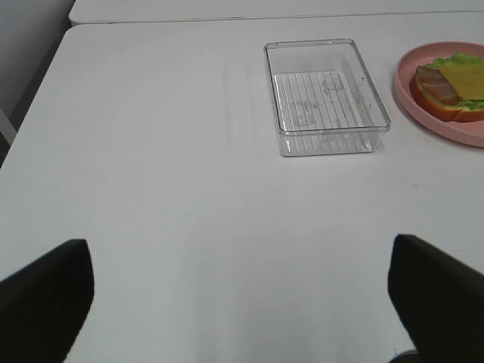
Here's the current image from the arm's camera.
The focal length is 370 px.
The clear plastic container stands 4.9 centimetres high.
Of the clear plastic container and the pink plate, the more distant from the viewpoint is the clear plastic container.
